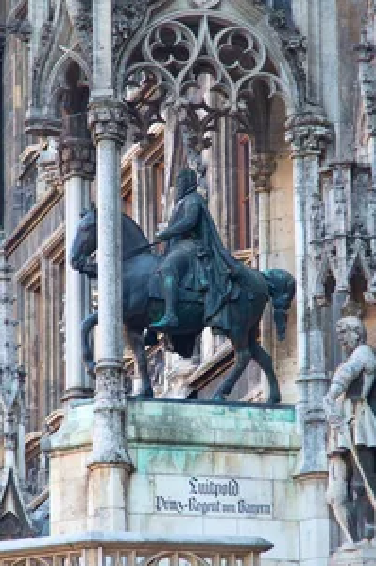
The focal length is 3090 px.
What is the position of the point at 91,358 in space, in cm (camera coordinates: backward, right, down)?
(-2856, -89, 70)

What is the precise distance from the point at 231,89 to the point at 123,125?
1102 mm

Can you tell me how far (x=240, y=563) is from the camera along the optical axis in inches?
1022

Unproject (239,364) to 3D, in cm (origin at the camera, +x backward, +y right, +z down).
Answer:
(-2756, 46, 73)

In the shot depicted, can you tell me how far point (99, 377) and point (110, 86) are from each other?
266 cm

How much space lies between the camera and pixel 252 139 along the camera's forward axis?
2928 centimetres

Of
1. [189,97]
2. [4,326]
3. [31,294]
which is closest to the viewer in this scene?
[189,97]

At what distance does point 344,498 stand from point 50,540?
300 centimetres

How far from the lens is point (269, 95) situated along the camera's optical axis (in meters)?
28.6

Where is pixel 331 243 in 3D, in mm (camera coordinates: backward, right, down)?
(-25866, 1203, -332)

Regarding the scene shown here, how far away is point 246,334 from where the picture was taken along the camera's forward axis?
27.6 meters

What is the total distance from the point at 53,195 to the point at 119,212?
1477 centimetres

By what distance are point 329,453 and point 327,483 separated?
70.2 inches

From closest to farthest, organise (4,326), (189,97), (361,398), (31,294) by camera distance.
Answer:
(361,398) → (189,97) → (4,326) → (31,294)

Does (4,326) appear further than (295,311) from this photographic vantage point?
Yes

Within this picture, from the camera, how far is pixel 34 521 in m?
36.4

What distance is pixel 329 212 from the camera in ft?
86.0

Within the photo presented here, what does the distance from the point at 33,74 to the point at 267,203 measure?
259 cm

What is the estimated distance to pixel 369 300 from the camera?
82.8 feet

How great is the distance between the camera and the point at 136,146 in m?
37.7

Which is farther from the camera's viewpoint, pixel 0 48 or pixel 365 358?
pixel 0 48

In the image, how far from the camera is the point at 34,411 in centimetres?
4161
